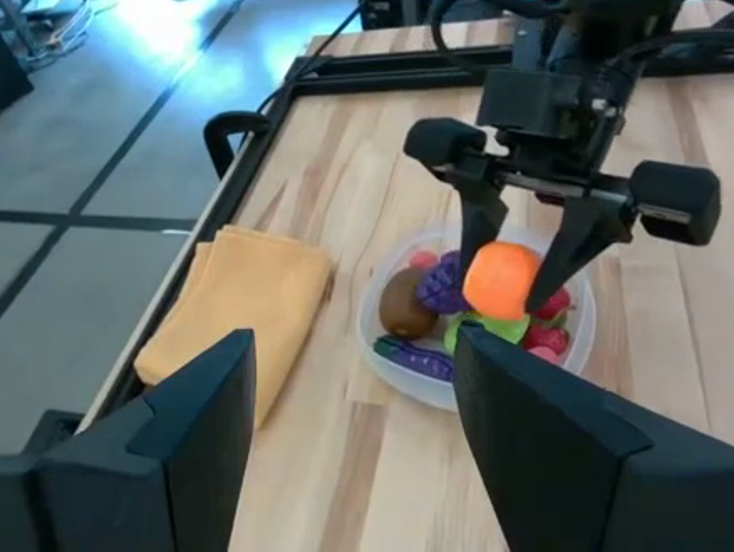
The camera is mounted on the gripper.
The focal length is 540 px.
Input: Quick one: lateral offset from the jaws to the orange fruit at (503, 277)? Give it in m. Tell me briefly.
Output: Approximately 0.117 meters right.
Input: Advance the TCP 0.44 meters along its approach direction: would it remain short of the orange fruit at (503, 277)? Reply YES or NO.
Output: NO
